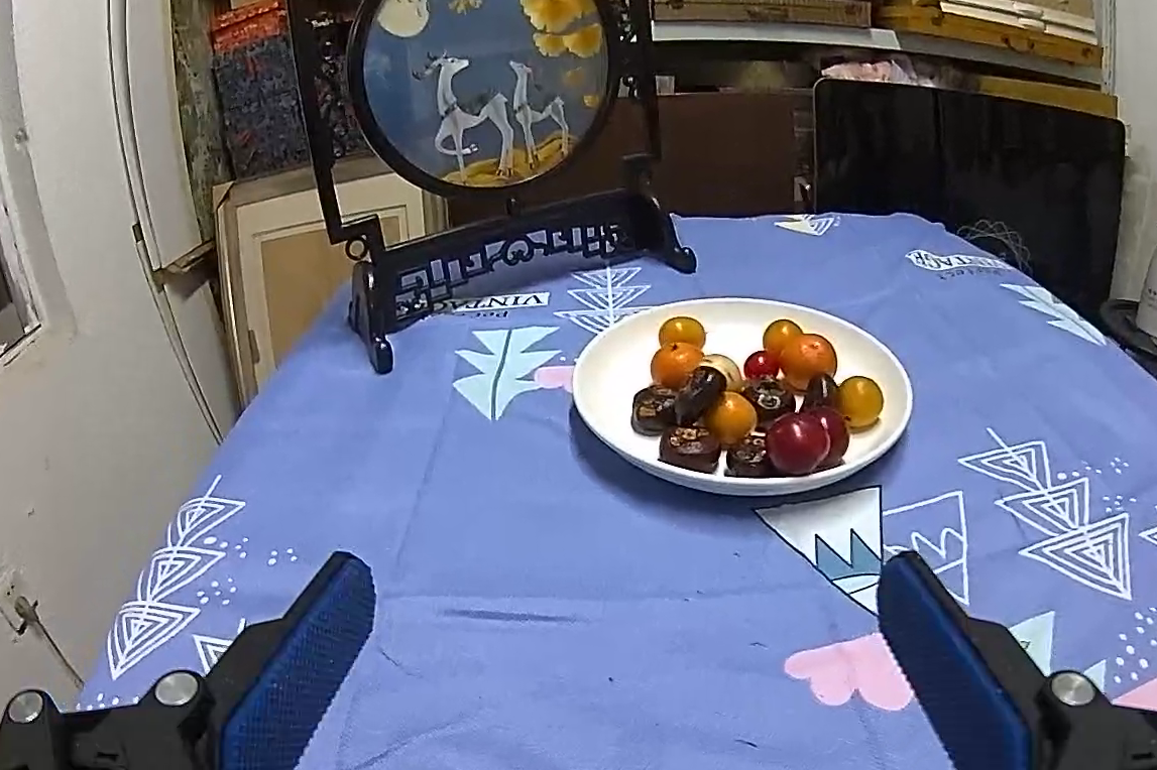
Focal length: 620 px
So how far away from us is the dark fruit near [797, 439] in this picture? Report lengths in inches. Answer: 14.2 inches.
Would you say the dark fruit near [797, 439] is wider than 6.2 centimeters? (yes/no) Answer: No.
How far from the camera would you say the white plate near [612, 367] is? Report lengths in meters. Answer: 0.505 meters.
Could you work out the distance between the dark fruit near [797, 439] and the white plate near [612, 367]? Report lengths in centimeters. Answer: 19.0 centimeters.
